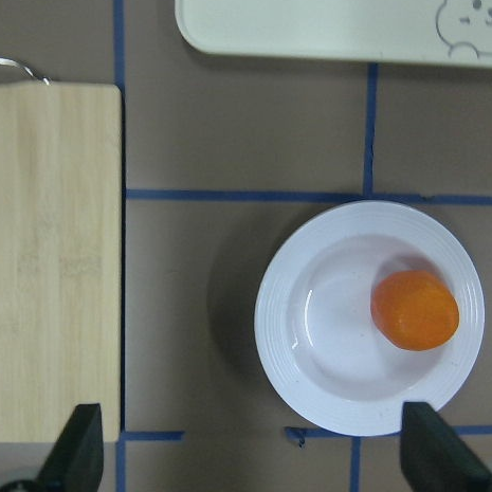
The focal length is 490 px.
How far to the side of the end effector does the white round plate at <327, 359> lie? Use cm. Digits only. Use signs: + is right.
Answer:
10.5
How far to the side of the end effector does the orange at <414, 309> lie? Use cm. Digits only. Positive means right.
Answer:
16.6
Does the TCP fall short of the orange at <414, 309> after 60 centimetres along its heading? Yes or no?
Answer:
No.
